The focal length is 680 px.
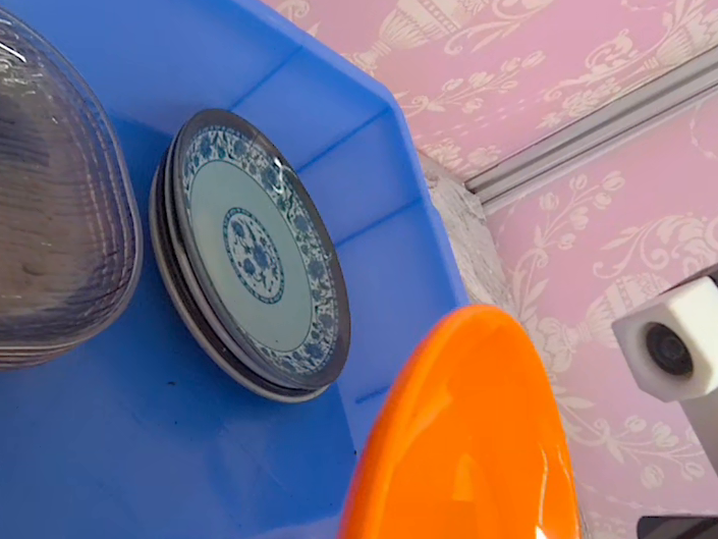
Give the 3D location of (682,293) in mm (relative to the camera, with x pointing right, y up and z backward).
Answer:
(103, -8, -233)

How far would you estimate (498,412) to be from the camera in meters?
0.184

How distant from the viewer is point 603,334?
0.825 metres

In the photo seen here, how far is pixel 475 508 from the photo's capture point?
18.0 cm

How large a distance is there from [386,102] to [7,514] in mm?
311

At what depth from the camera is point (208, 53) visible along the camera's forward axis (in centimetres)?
34.2

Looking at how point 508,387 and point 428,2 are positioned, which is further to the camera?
point 428,2

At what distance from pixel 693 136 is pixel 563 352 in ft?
0.871

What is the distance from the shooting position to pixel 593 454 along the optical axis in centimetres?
80.7

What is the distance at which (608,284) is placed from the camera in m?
0.832

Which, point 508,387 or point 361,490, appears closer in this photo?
point 361,490

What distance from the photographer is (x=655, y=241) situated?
0.814 meters

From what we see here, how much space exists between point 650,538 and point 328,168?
0.296 metres

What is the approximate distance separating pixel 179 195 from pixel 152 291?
4.8cm

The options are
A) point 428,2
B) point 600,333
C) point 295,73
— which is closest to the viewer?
point 295,73

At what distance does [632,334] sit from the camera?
24.7 cm

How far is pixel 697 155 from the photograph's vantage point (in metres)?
0.808

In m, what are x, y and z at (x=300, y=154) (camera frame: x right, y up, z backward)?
(-0.041, 0.070, -0.459)

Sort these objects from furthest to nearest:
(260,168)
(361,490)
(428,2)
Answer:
(428,2) → (260,168) → (361,490)

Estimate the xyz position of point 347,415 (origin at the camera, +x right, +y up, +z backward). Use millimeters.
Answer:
(-9, -88, -435)

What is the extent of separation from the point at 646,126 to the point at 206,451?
0.691m

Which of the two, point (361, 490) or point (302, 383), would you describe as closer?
point (361, 490)

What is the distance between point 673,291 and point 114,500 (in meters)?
0.220
